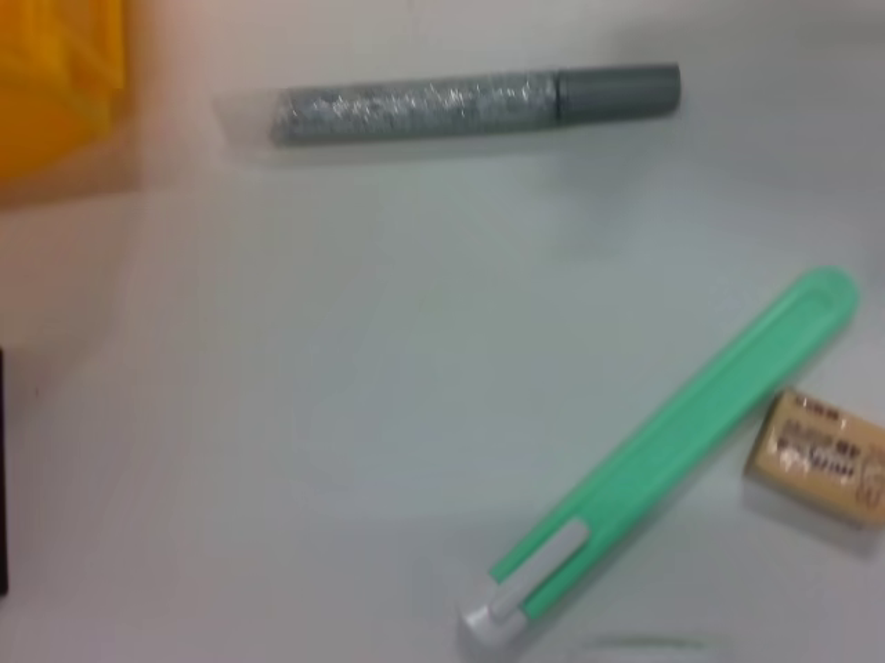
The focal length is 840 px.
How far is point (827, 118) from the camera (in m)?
0.232
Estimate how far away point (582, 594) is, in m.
0.210
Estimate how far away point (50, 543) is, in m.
0.233
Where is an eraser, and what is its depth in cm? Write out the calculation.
Location: (819, 452)
Edge pixels: (810, 504), (852, 415)
Span in pixels = sqrt((852 - 810)^2 + (504 - 415)^2) = 98 px
True span: about 2.3 cm
Depth = focal length * true span / span in pixels = 840 * 2.3 / 98 = 19.7 cm
